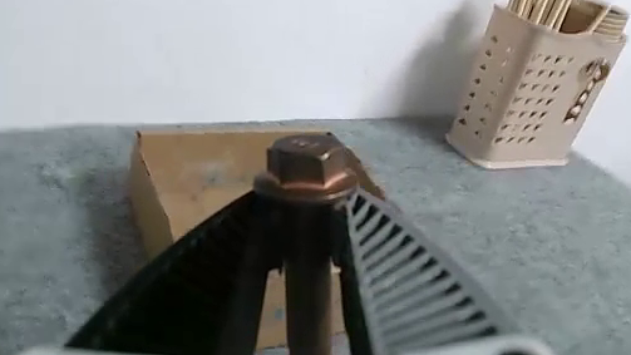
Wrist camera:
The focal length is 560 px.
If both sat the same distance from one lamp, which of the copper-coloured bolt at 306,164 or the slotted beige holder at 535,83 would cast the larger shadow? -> the slotted beige holder
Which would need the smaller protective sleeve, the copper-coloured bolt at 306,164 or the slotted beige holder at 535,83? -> the copper-coloured bolt
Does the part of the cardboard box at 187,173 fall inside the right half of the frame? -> no
